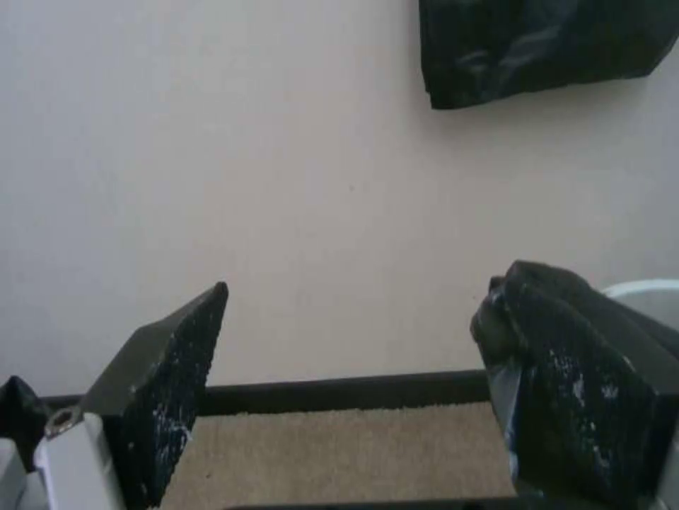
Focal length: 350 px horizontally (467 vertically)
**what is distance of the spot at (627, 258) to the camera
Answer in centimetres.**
52.4 centimeters.

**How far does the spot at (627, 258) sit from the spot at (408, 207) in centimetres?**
34.9 centimeters.

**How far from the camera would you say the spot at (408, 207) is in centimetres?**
50.5 centimeters.

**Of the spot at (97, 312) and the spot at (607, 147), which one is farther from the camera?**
The spot at (97, 312).

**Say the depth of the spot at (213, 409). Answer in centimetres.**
68.2 centimeters.

